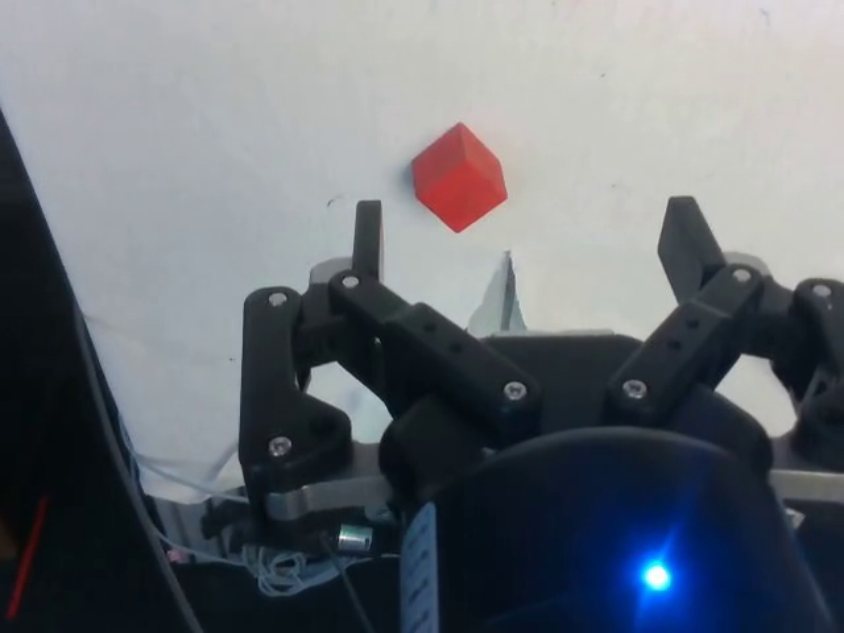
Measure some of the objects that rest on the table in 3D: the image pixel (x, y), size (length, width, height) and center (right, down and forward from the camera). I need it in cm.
red cube: [458, 178]; [5.3, 5.1, 5.4]; [2.8, -10.8, 60.0] cm

